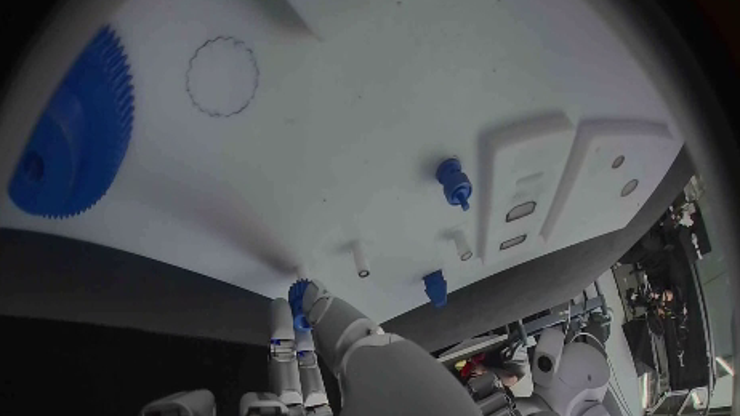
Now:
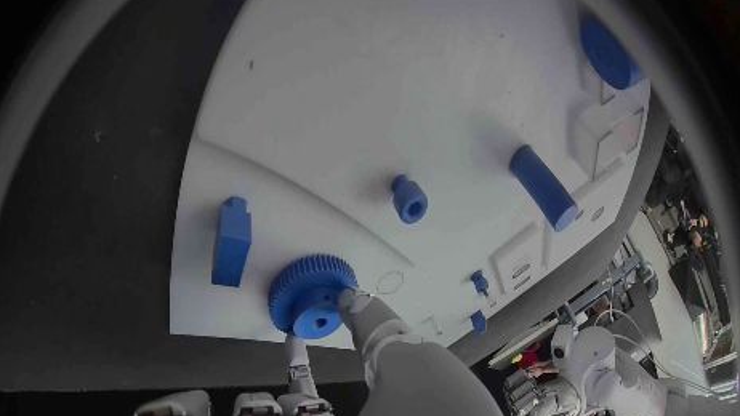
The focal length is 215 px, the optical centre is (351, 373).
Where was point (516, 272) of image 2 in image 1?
[514, 210]
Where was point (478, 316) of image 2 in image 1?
[436, 276]
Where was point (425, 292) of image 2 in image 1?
[331, 154]
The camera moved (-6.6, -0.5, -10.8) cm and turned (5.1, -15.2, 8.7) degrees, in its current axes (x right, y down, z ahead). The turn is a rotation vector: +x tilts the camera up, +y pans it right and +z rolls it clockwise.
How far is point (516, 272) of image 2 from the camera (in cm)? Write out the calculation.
Match in image 1: (514, 210)
Lens distortion: too large to triangulate
Estimated depth ≈ 18.6 cm
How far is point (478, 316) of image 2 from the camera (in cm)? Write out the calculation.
Match in image 1: (436, 276)
Lens distortion: too large to triangulate
Estimated depth ≈ 26.6 cm
